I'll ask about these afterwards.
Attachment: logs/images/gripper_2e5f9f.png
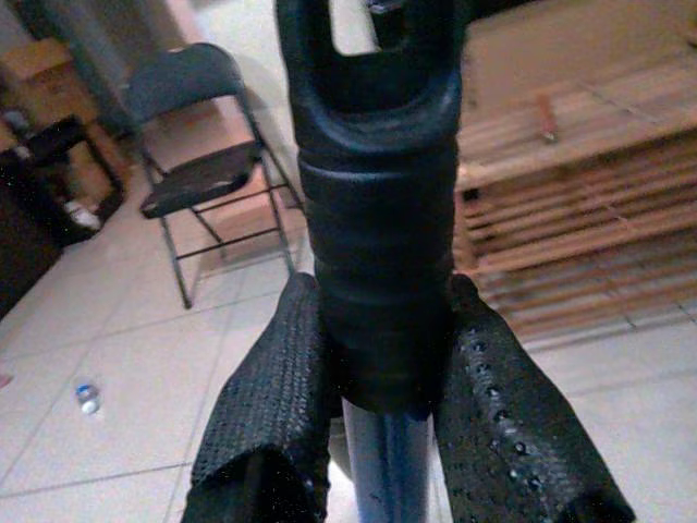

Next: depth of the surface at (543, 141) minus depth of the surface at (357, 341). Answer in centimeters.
58.8

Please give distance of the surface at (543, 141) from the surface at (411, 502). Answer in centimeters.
66.6

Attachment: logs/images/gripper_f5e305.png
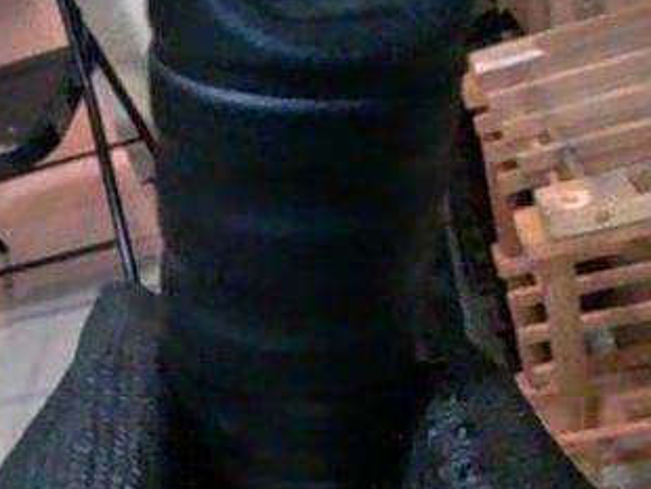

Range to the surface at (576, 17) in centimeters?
73.4

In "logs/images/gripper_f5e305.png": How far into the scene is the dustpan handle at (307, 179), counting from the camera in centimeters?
6.2

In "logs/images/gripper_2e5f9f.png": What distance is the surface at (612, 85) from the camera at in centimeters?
74.7

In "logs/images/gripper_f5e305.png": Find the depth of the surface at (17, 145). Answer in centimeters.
102.7

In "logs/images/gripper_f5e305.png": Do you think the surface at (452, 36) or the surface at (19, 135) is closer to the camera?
surface at (452, 36)

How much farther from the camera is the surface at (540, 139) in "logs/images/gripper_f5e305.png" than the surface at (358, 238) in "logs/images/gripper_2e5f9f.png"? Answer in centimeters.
52.5

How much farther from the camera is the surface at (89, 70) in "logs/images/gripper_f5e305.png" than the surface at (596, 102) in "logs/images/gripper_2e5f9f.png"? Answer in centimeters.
47.0

